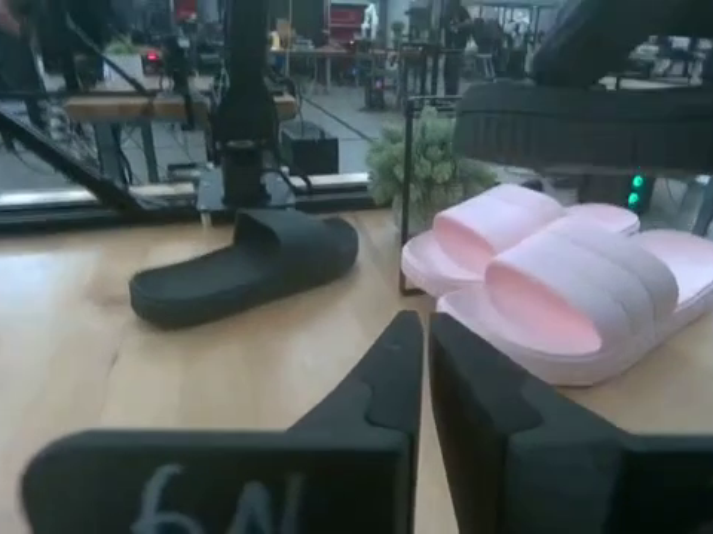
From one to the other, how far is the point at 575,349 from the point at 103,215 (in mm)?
564

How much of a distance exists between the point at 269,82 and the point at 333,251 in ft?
0.77

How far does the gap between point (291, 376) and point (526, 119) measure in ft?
0.84

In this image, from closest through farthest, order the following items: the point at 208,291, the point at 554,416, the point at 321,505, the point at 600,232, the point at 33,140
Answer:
the point at 321,505 < the point at 554,416 < the point at 600,232 < the point at 208,291 < the point at 33,140

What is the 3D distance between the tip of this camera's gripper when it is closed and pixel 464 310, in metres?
0.20

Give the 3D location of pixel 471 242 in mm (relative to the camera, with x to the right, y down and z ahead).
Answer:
(89, -19, 371)

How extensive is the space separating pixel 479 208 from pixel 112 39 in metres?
2.06

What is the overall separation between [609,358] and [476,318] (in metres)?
0.08

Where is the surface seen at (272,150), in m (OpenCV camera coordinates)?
(-0.109, -0.152, 0.640)

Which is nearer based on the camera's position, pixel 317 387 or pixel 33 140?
pixel 317 387

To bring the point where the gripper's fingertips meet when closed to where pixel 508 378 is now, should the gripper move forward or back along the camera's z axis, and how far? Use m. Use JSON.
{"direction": "back", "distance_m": 0.034}

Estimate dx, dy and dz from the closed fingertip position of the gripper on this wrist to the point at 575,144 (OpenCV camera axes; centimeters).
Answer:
(5.8, -6.0, 5.0)

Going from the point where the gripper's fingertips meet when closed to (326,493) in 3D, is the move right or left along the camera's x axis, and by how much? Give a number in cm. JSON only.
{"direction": "left", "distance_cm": 1.8}

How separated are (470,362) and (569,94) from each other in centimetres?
12.0

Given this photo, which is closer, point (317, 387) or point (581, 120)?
point (581, 120)

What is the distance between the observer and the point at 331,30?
14.768 feet

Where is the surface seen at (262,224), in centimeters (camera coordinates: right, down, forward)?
(-8.8, -4.0, 46.4)

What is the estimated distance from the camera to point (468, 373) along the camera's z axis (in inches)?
3.02

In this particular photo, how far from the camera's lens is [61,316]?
43.0 cm

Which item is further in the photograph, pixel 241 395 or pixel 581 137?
pixel 241 395

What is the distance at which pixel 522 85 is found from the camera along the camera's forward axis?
16.7 cm

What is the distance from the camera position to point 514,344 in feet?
0.88

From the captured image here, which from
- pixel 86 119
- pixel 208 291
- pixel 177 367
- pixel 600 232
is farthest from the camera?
pixel 86 119

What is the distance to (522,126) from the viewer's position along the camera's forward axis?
0.17m

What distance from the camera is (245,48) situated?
1.743ft

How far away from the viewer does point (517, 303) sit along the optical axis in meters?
0.30

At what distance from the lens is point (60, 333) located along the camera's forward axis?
409mm
